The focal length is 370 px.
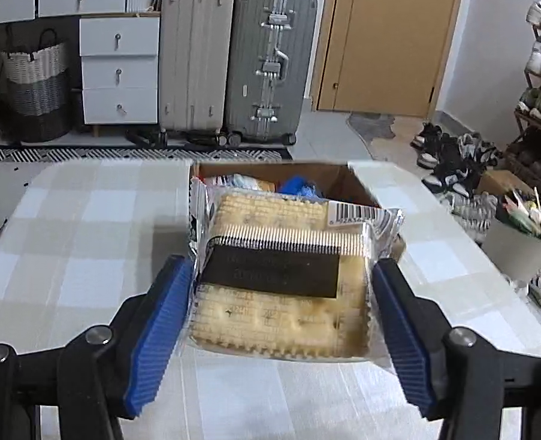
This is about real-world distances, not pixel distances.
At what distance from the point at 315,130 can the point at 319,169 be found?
186.2cm

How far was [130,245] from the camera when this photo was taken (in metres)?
0.531

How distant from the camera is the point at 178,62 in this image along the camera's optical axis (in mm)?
1666

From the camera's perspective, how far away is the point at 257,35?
1607 millimetres

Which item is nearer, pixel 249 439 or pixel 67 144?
pixel 249 439

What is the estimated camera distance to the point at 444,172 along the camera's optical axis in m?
2.096

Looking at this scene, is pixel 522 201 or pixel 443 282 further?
pixel 522 201

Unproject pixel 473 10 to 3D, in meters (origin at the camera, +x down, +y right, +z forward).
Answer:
(-1.714, 1.722, 2.381)

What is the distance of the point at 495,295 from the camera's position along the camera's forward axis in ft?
1.692

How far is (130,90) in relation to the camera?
1.749m

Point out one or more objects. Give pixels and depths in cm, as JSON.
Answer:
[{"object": "checked-cloth counter", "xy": [100, 236], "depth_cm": 53.5}]

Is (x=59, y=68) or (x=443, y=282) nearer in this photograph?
(x=443, y=282)

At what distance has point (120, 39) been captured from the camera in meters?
1.548

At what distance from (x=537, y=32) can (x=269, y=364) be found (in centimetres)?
249.4

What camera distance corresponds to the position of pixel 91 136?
189.8 centimetres

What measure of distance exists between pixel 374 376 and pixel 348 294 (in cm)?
33.0

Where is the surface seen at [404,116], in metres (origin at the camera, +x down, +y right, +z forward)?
(-0.848, 1.124, 2.852)

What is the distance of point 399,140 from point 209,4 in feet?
5.194
